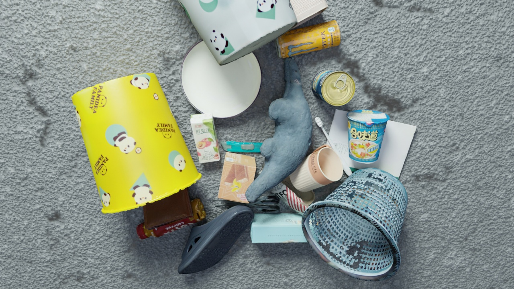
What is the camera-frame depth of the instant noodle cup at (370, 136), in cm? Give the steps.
Edge pixels: (367, 109), (367, 163)
Real span across the line of sight ≈ 12.9 cm
Span in the image = 163 - 109 = 54 px
Focal length ≈ 370 px
Distance = focal length · real span / span in the image = 370 · 12.9 / 54 = 88.4 cm
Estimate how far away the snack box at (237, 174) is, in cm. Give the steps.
Edge pixels: (241, 154), (233, 201)
Real span across the line of sight ≈ 11.7 cm
Span in the image = √((241 - 233)² + (201 - 154)²) = 48 px
Distance = focal length · real span / span in the image = 370 · 11.7 / 48 = 90.2 cm
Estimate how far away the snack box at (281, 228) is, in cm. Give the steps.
Edge pixels: (250, 229), (302, 229)
Real span across the line of sight ≈ 13.3 cm
Span in the image = 302 - 250 = 52 px
Distance = focal length · real span / span in the image = 370 · 13.3 / 52 = 94.6 cm
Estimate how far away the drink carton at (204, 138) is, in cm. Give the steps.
Edge pixels: (200, 113), (210, 162)
Real span across the line of sight ≈ 11.9 cm
Span in the image = √((210 - 200)² + (162 - 113)²) = 50 px
Distance = focal length · real span / span in the image = 370 · 11.9 / 50 = 88.1 cm
